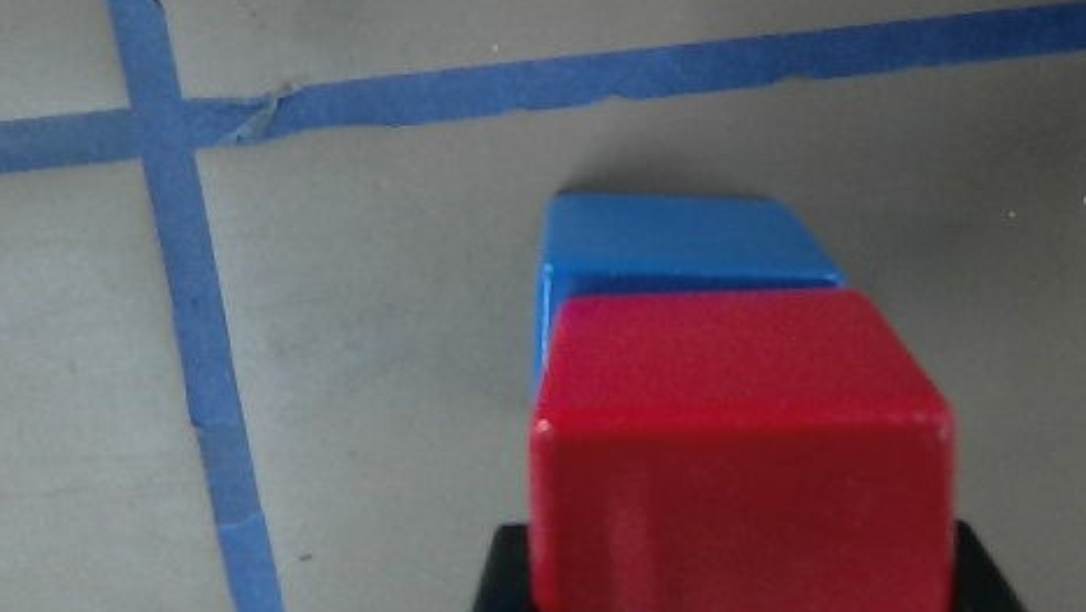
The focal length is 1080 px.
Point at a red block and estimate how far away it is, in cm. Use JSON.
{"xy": [742, 447], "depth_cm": 12.7}
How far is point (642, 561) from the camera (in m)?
0.129
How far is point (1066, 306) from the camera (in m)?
0.227
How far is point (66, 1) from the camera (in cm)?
20.0
